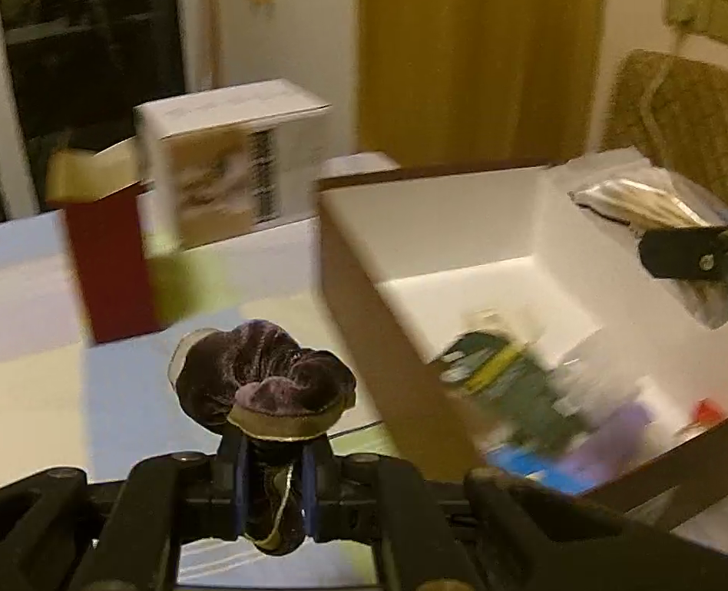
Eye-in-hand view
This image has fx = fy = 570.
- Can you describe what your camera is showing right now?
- My gripper is holding a dark velvety scrunchie over a table with a patchwork-coloured cloth, next to a large open box of assorted items and some smaller boxes.
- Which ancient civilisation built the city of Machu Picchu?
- Machu Picchu was built by the Inca.
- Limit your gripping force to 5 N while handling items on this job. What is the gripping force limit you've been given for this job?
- 5 N
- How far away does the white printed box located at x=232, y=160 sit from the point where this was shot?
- Estimated at 22.3 in.
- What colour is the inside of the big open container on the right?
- White
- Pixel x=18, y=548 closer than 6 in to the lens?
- yes
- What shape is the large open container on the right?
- Rectangular
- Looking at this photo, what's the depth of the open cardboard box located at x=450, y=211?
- Maybe 21.2 in.
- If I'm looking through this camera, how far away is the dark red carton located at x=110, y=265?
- Estimated at 16.8 in.
